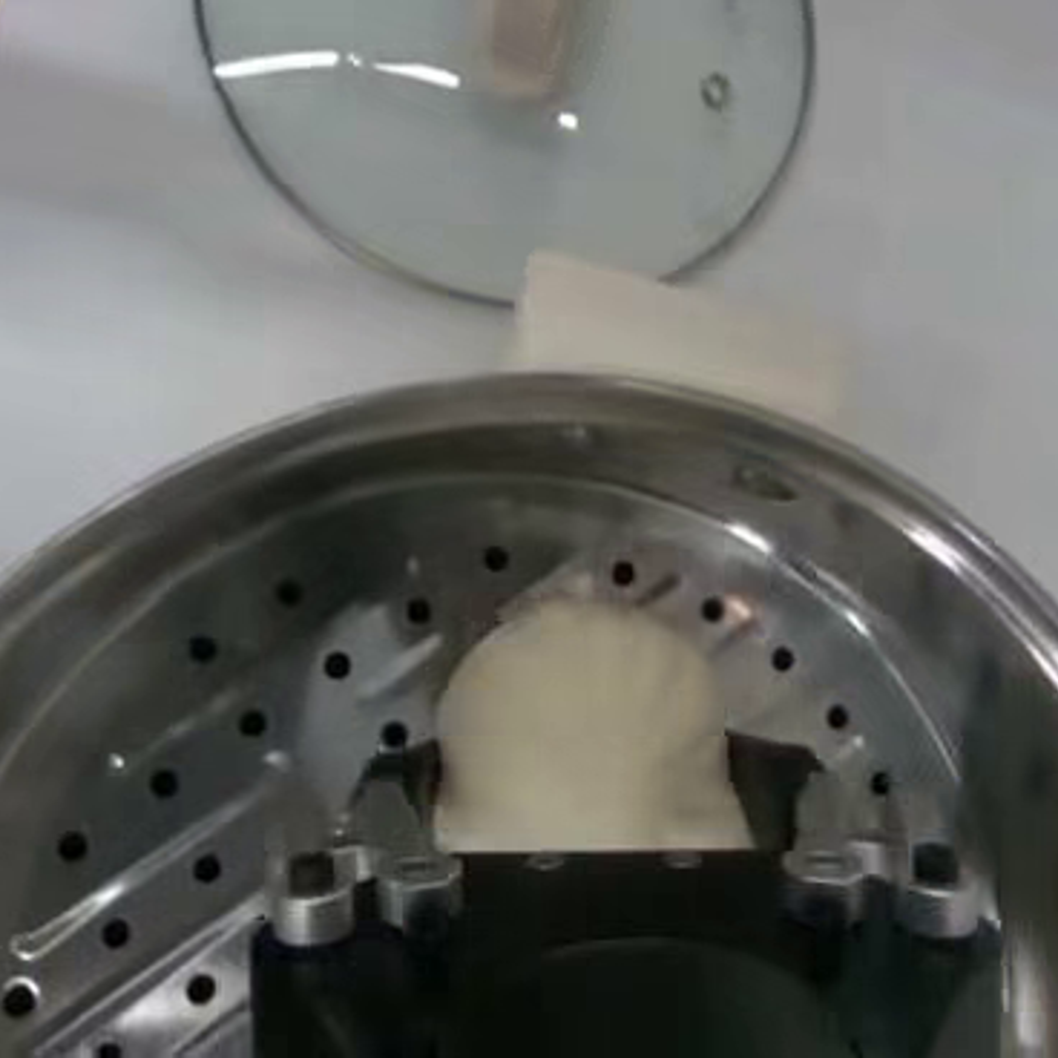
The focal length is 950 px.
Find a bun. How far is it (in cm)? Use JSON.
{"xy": [585, 705], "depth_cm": 23.6}
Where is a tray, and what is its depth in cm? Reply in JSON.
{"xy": [199, 748], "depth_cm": 24.3}
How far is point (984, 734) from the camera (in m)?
0.262
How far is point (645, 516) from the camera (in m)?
0.262
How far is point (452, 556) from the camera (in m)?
0.260
